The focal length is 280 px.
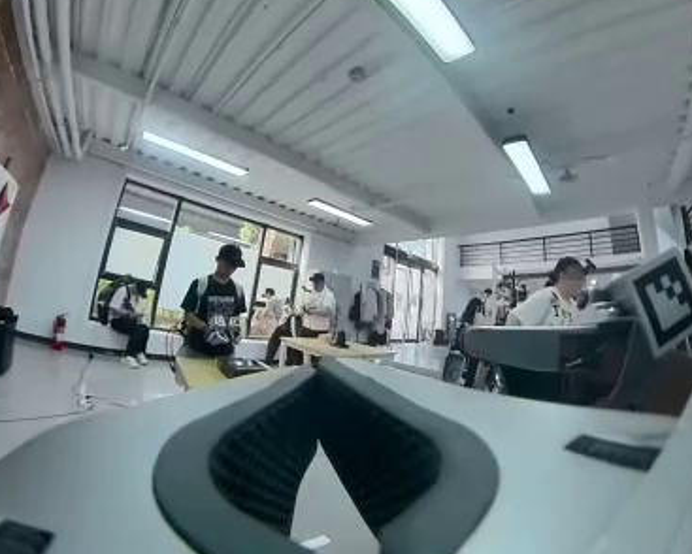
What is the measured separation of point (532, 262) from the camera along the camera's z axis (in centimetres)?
497.1

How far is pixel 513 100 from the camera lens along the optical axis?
1.837 meters

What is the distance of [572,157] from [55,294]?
6217mm

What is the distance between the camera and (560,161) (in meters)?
2.538

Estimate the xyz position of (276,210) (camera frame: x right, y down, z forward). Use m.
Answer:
(-1.235, -1.178, 4.859)

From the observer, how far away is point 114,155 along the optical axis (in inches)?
114.66

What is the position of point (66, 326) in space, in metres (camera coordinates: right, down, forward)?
(-3.512, 0.807, 2.721)

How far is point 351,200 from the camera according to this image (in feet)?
12.358

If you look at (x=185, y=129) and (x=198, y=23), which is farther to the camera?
(x=185, y=129)

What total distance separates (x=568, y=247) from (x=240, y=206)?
5.961 m

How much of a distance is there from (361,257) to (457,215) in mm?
2223

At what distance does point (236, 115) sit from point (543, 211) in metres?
4.210

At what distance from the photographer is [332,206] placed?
3774 mm

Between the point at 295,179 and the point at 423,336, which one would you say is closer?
the point at 295,179

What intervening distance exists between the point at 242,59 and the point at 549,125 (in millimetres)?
2628

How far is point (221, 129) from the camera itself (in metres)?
2.327

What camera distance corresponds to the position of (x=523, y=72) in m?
1.542

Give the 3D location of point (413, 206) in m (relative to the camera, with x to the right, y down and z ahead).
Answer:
(1.068, -1.076, 4.318)

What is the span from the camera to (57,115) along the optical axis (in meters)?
1.635

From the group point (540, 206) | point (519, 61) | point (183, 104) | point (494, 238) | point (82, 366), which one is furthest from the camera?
point (494, 238)

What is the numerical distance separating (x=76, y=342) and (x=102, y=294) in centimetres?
72.6

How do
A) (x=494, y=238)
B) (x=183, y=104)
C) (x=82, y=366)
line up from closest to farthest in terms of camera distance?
(x=183, y=104)
(x=82, y=366)
(x=494, y=238)

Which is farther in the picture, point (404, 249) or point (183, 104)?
point (404, 249)
